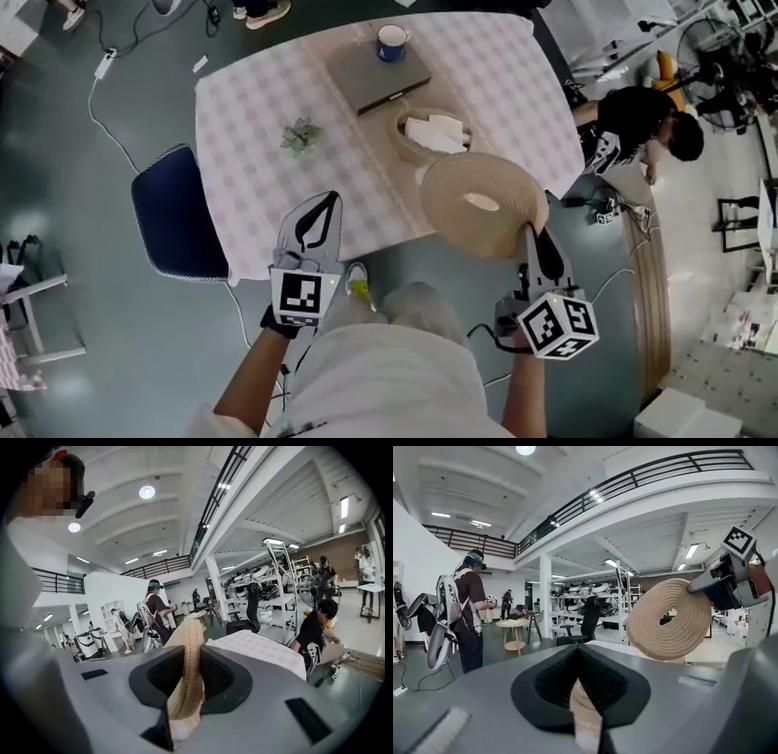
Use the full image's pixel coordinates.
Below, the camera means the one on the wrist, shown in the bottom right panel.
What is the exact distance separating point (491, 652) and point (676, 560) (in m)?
6.628

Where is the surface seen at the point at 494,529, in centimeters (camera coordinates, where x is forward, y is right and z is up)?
(538.7, -603.7, 457.9)

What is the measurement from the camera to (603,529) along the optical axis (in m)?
1.858

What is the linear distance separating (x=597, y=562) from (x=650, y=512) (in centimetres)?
363.3

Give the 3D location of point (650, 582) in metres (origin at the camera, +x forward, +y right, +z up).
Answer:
(6.025, 3.730, 0.932)

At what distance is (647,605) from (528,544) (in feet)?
16.121

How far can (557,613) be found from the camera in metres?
2.797

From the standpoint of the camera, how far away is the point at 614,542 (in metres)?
2.941

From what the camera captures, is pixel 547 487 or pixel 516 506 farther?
pixel 516 506

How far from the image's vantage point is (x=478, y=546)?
300.2 centimetres

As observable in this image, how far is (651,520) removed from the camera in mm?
1889

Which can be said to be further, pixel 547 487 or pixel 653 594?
pixel 547 487

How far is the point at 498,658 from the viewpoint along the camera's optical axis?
175.2cm

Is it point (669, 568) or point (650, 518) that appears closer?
point (650, 518)

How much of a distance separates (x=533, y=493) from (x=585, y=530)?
4432mm

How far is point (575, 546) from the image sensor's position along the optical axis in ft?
10.173

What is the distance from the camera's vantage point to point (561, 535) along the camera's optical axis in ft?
7.926
